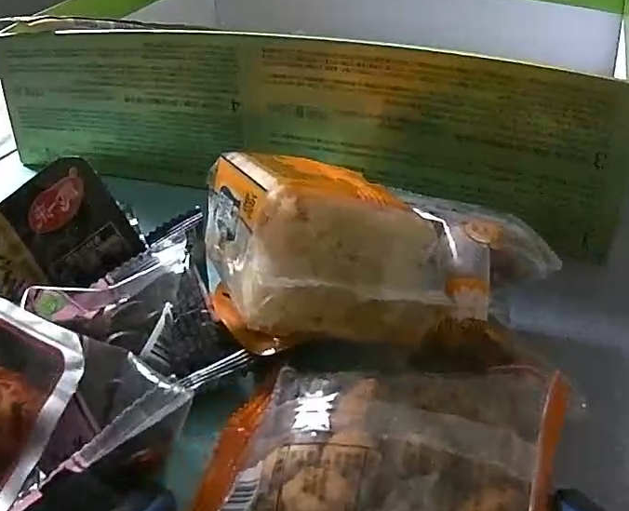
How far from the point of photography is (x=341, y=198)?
163mm

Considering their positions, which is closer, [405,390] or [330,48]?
[405,390]

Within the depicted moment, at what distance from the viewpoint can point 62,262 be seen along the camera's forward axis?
0.681 ft

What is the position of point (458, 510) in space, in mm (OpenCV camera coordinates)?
(26, 46, 118)

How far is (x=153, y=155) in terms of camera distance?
0.287 metres

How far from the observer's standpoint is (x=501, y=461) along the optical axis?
4.97 inches

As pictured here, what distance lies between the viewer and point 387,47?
0.222 m

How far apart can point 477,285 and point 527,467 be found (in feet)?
0.178

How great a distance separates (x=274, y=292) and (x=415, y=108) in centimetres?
10.2

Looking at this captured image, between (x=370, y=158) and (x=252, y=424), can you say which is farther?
(x=370, y=158)

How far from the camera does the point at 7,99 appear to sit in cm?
30.2

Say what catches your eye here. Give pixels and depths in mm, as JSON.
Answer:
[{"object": "orange-wrapped cake bar", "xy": [344, 255], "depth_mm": 159}, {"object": "open green box", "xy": [316, 107], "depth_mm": 245}]

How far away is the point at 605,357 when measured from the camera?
0.192 meters

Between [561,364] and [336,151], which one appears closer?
[561,364]

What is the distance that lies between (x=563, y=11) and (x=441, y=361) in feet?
0.965

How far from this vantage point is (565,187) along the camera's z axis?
22.4 cm

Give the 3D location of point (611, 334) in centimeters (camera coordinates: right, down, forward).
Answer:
(9.3, 2.3, 20.1)
